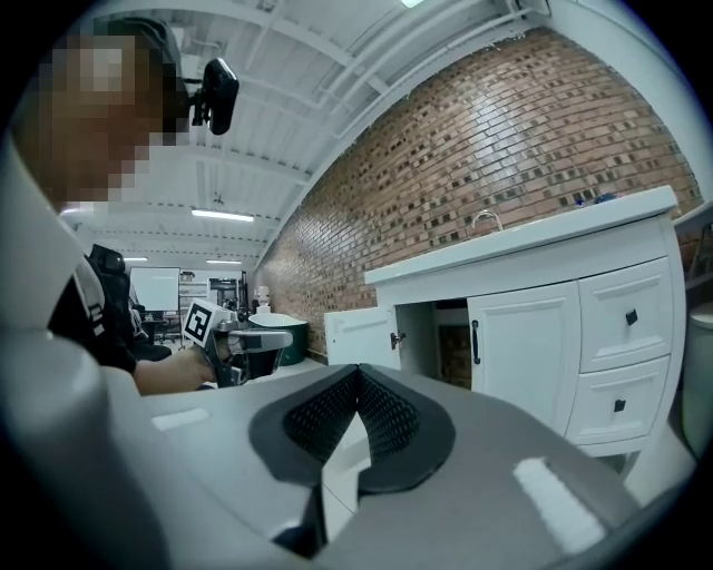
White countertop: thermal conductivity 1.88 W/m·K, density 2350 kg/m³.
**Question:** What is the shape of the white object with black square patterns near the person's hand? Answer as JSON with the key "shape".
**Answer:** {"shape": "cube"}

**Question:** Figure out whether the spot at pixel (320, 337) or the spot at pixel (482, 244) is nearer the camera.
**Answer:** The spot at pixel (482, 244)

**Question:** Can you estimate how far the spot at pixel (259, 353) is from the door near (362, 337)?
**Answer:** 12.5 inches

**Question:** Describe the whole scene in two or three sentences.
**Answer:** A large indoor workspace has a patterned brick wall on the right and a white ceiling with long lights. A white cabinet with a countertop stands against the wall, and a person is on the left. The dark jaws of a grey gripper are in the foreground.

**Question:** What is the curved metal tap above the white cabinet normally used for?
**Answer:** It is normally used to run water for washing things.

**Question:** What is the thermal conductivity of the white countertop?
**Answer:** The thermal conductivity of the white countertop is 1.88 W/m·K.

